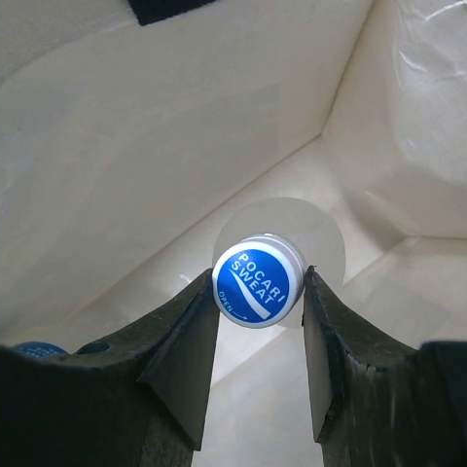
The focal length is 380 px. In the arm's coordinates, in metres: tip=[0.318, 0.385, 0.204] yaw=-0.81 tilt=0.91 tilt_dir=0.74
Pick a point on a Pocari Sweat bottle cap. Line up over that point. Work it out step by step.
Pocari Sweat bottle cap: pixel (259, 272)
Spot straight below the gripper: (260, 278)
Gap right in the image ~ 0.000 m
Gap up in the image ~ 0.004 m
Image right, in the arm's axes = (cos(yaw), sin(yaw)) = (cos(-0.81), sin(-0.81)) = (0.689, -0.724)
Image up, in the arm's axes = (-sin(yaw), cos(yaw)) = (0.724, 0.689)
Move = gap right * image right + gap up * image up = 0.000 * (0.689, -0.724) + 0.004 * (0.724, 0.689) = (0.003, 0.003) m
Target = tip + move = (0.318, 0.385) + (0.003, 0.003) = (0.321, 0.388) m
Distance to move = sqrt(0.003**2 + 0.003**2) = 0.004 m
Lined up before the move (within 0.02 m)? 0.004 < 0.02, so yes
